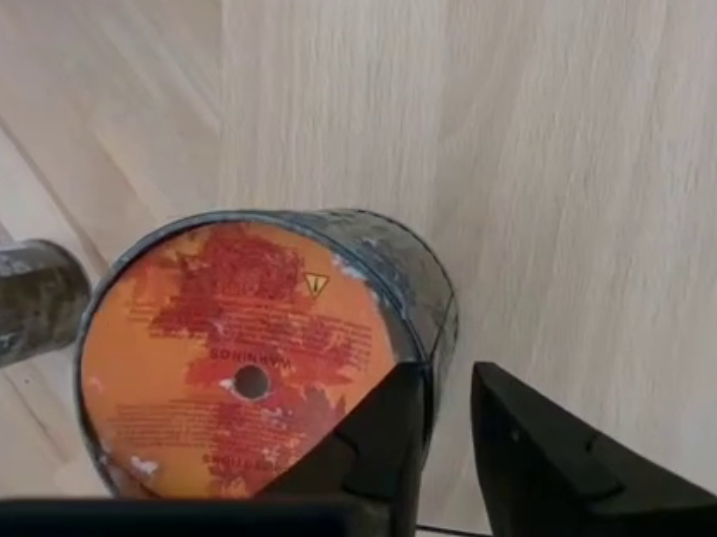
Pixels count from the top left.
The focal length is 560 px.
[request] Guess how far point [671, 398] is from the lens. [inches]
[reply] 7.1
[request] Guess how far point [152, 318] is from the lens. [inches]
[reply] 4.7
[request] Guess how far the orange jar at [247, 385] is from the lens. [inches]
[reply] 4.7
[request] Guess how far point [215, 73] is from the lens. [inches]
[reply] 14.0
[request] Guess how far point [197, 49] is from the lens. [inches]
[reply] 14.0
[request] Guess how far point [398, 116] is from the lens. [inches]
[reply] 7.6
